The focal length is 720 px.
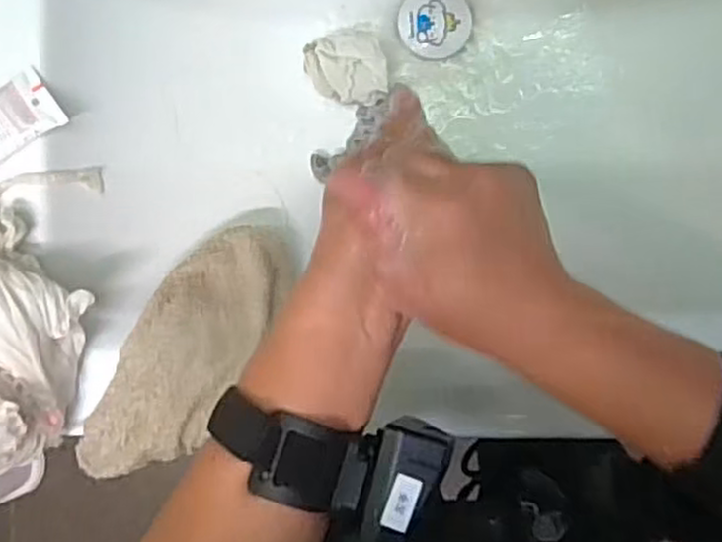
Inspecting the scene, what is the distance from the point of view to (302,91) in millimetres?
612

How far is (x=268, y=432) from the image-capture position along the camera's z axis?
0.334m

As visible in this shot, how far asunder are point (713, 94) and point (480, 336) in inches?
13.49

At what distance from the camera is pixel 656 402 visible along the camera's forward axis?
1.050ft

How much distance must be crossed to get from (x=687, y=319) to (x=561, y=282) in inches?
9.95

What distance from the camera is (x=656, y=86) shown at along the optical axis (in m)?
0.560

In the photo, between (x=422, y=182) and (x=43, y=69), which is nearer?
(x=422, y=182)

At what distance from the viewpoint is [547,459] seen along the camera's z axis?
470mm

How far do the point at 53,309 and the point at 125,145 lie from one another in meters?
0.143

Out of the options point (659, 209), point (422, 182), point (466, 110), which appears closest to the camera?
point (422, 182)

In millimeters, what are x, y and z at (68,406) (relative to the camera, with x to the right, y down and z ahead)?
(-196, 86, 503)

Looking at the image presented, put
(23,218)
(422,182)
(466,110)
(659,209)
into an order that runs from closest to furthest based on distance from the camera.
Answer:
(422,182) < (23,218) < (659,209) < (466,110)

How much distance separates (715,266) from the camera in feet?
1.736

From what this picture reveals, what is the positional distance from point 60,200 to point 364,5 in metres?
0.301

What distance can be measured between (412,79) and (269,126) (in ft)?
0.429

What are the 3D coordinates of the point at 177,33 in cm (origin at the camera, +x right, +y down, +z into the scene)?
(-14.9, -19.4, 55.7)

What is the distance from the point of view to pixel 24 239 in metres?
0.490

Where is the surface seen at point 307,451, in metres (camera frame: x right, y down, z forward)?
(-0.024, 0.076, 0.335)

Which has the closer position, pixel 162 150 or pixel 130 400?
pixel 130 400

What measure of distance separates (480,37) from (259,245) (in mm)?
260

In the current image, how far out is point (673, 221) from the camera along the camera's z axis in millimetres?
549

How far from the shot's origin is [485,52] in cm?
59.8

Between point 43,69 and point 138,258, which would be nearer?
point 43,69
